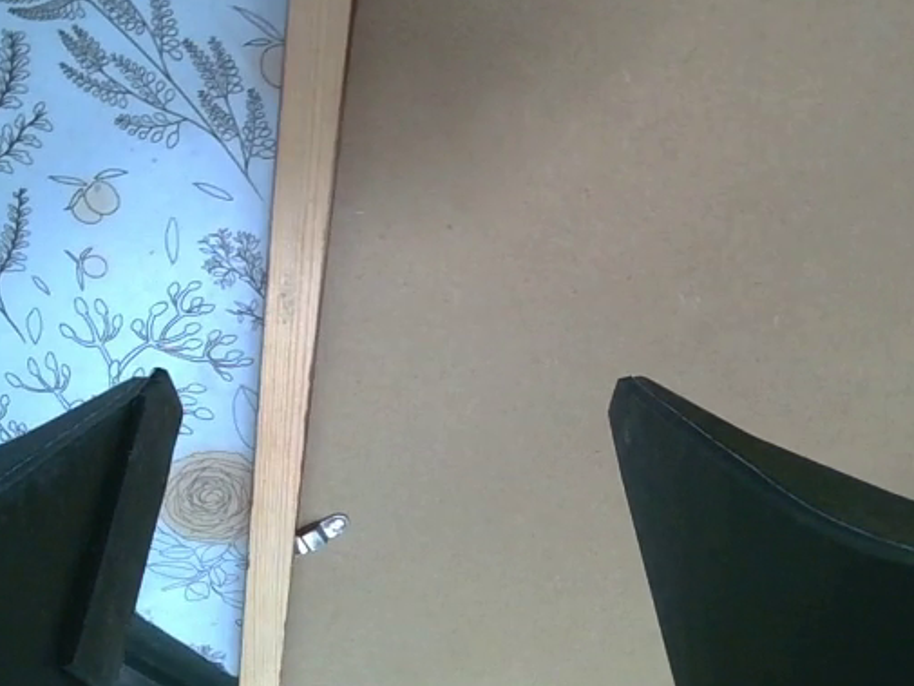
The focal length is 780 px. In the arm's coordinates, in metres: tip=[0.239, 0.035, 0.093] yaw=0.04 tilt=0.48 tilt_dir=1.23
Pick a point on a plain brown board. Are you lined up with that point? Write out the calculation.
Plain brown board: pixel (753, 167)
Where the gripper would land: (341, 229)
Error right in the picture ≈ 0.127 m
Error up in the picture ≈ 0.014 m
Picture right, in the arm's axes = (cos(yaw), sin(yaw)) = (cos(0.04), sin(0.04)) = (0.999, 0.040)
Picture up, in the arm's axes = (-sin(yaw), cos(yaw)) = (-0.040, 0.999)
Move = error right * picture right + error up * picture up = 0.127 * (0.999, 0.040) + 0.014 * (-0.040, 0.999) = (0.126, 0.019) m
New position = tip + move = (0.239, 0.035) + (0.126, 0.019) = (0.365, 0.054) m
Length of the move = sqrt(0.126^2 + 0.019^2) = 0.127 m
Lined up (within 0.02 m)? 0.127 >= 0.02, so no
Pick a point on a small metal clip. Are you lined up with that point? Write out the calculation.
Small metal clip: pixel (328, 529)
Where the gripper would land: (341, 229)
Error right in the picture ≈ -0.008 m
Error up in the picture ≈ -0.104 m
Picture right, in the arm's axes = (cos(yaw), sin(yaw)) = (cos(0.04), sin(0.04)) = (0.999, 0.040)
Picture up, in the arm's axes = (-sin(yaw), cos(yaw)) = (-0.040, 0.999)
Move = error right * picture right + error up * picture up = -0.008 * (0.999, 0.040) + (-0.104) * (-0.040, 0.999) = (-0.004, -0.104) m
New position = tip + move = (0.239, 0.035) + (-0.004, -0.104) = (0.235, -0.069) m
Length of the move = sqrt((-0.004)^2 + (-0.104)^2) = 0.104 m
Lined up (within 0.02 m)? 0.104 >= 0.02, so no
